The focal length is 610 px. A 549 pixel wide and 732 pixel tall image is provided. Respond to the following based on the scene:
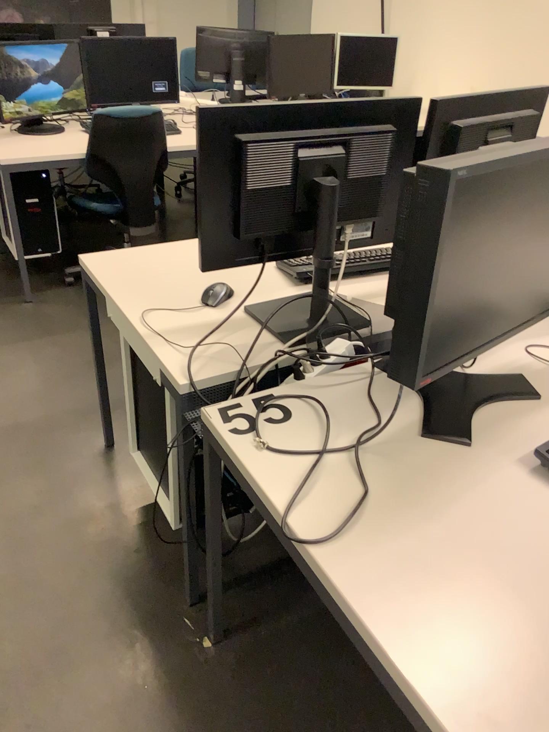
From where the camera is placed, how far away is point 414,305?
0.95m

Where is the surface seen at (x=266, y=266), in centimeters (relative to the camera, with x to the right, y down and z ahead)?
(-2, -28, 186)

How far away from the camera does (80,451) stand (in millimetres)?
2182

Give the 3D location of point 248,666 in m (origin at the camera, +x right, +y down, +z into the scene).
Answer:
(-0.06, 0.77, 1.51)

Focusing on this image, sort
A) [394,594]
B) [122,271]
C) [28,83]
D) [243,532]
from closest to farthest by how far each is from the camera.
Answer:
[394,594] < [243,532] < [122,271] < [28,83]

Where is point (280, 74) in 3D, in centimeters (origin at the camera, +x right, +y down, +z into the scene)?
(4, -181, 388)

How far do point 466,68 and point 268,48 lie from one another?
1324 millimetres

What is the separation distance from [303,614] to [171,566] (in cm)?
41

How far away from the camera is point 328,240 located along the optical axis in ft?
4.62

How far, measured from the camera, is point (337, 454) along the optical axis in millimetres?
1106

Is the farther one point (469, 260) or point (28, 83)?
point (28, 83)

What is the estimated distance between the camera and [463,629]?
0.81m

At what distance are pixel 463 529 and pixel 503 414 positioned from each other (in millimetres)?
354

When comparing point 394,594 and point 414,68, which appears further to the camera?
point 414,68

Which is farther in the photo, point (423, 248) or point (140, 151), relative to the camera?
point (140, 151)

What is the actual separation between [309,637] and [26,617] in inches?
29.5

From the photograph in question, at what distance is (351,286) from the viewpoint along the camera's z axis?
5.78 ft

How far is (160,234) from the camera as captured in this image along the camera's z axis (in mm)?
3285

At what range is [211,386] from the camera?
1316mm

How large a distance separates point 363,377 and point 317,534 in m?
0.47

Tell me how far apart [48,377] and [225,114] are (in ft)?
5.58

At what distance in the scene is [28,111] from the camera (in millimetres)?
3270

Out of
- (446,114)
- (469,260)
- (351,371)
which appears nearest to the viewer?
(469,260)
